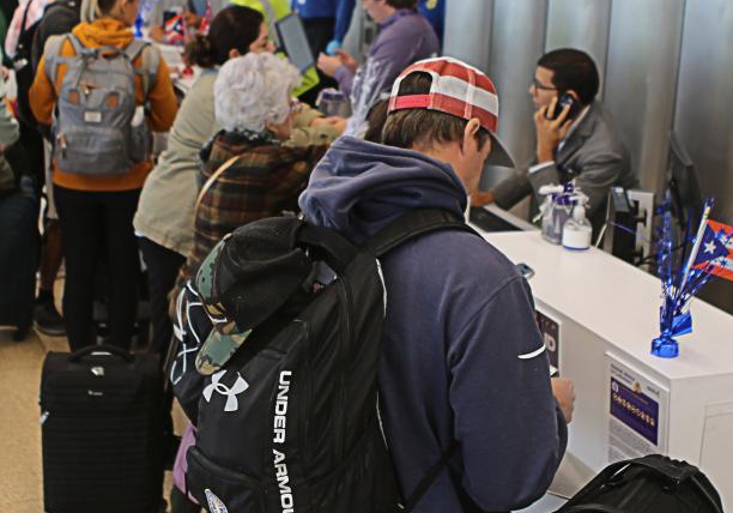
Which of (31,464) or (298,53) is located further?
(298,53)

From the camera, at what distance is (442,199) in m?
2.25

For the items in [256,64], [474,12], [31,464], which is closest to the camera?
[256,64]

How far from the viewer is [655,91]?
23.7 ft

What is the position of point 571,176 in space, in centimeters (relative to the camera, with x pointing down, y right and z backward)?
(-30, 76, -486)

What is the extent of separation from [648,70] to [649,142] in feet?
1.33

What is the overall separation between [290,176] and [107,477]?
1255mm

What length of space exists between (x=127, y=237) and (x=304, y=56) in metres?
1.85

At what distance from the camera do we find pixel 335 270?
86.4 inches

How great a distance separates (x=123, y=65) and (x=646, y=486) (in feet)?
11.2

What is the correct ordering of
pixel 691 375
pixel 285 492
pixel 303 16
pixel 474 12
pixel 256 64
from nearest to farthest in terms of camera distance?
pixel 285 492, pixel 691 375, pixel 256 64, pixel 474 12, pixel 303 16

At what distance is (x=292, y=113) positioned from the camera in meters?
4.13

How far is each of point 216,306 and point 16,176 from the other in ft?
14.1

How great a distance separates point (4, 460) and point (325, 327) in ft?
10.3

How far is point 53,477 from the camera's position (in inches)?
167

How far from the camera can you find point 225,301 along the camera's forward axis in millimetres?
2129

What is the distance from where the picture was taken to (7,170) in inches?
235

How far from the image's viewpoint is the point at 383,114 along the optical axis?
7.96 ft

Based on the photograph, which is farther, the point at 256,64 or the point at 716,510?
the point at 256,64

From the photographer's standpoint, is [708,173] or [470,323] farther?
[708,173]

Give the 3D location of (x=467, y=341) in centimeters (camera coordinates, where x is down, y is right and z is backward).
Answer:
(14, 16, -214)

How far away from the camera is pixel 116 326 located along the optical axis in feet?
18.0

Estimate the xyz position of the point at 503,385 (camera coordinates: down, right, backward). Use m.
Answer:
(0.21, 0.22, -2.14)
